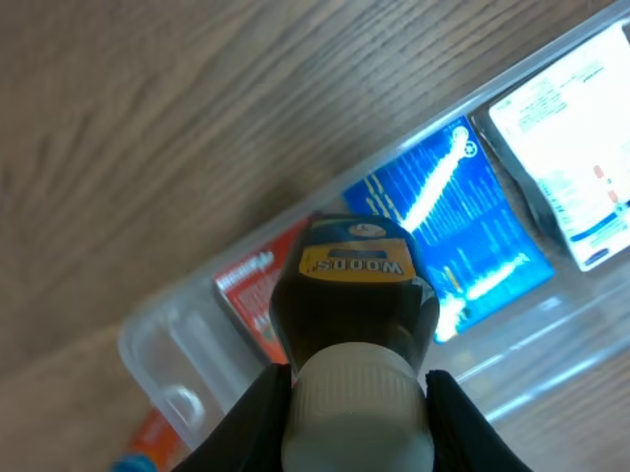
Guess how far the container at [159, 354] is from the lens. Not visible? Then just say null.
31 centimetres

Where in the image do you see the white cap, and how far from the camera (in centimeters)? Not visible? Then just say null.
[357, 409], 8 centimetres

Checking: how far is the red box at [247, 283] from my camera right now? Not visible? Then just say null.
25 centimetres

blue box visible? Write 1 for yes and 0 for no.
1

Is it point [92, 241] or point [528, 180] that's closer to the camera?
point [528, 180]

